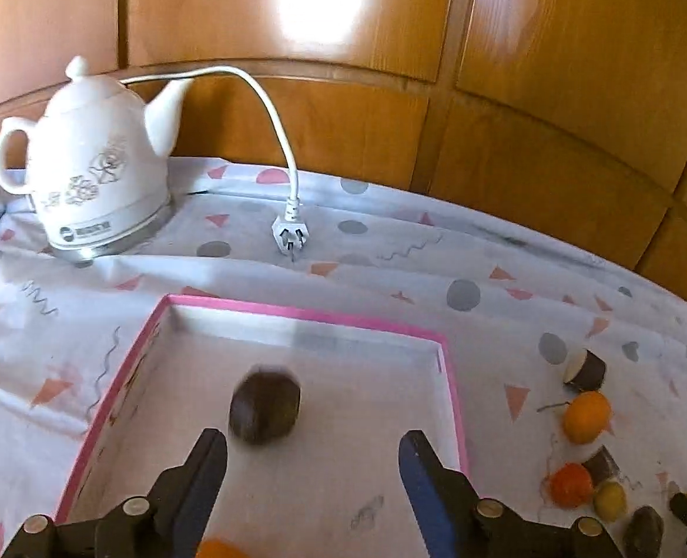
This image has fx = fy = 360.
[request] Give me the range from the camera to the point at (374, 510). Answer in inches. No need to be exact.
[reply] Approximately 6 inches.
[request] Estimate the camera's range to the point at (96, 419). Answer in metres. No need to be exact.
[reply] Approximately 0.14 metres.
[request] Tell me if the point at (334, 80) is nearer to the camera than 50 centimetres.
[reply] Yes.
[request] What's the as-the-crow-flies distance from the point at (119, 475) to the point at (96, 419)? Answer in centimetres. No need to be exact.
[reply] Approximately 3 centimetres.
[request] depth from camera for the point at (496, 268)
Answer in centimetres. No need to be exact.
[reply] Approximately 37 centimetres.
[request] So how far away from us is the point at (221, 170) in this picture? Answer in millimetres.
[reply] Approximately 385 millimetres.
